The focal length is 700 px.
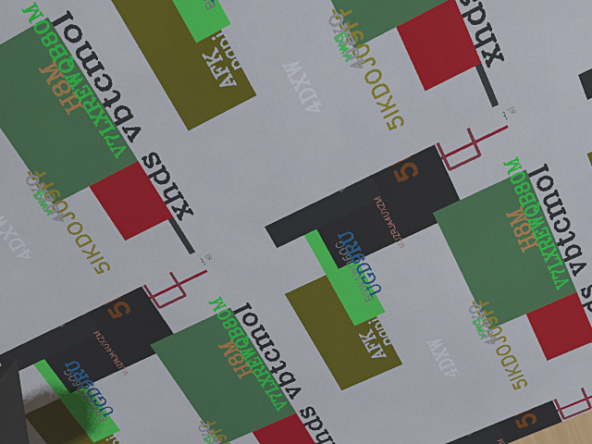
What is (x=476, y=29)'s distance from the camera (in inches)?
7.16

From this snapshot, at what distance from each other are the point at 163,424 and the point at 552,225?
0.450 feet

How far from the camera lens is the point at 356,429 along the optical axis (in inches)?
9.01

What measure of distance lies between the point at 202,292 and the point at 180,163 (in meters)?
0.041

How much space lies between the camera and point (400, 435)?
229 mm

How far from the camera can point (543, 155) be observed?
194 millimetres

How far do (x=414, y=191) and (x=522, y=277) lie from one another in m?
0.043

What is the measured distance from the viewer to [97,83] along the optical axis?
7.41 inches

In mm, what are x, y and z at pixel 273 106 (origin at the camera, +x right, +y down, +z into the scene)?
(-6, -31, 190)

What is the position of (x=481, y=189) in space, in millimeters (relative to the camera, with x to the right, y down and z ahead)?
(53, -9, 198)

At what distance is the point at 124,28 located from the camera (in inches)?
7.20

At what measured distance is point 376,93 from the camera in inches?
7.41

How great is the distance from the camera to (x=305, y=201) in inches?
7.87

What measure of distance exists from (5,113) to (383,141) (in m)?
0.103

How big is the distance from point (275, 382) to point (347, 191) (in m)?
0.068

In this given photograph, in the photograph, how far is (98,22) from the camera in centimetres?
18.2

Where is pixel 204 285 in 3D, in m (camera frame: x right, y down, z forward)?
(-0.027, 0.019, 0.210)
